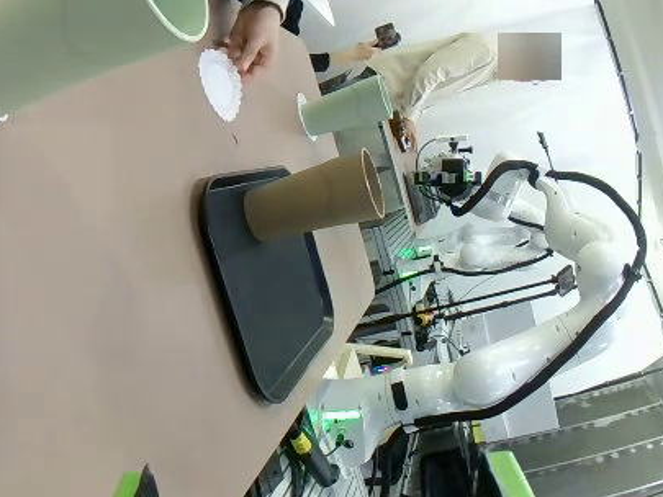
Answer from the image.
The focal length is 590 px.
(1) What's the range from the camera to the spot at pixel x=17, y=25? Round it.
Solution: Depth: 27 cm.
(2) What's the range from the camera to the spot at pixel x=414, y=26? Round it.
Solution: Depth: 304 cm.
(3) What's the range from the camera to the spot at pixel x=483, y=118? Round it.
Solution: Depth: 328 cm.
(4) What's the range from the camera to the spot at pixel x=658, y=102? Round it.
Solution: Depth: 337 cm.
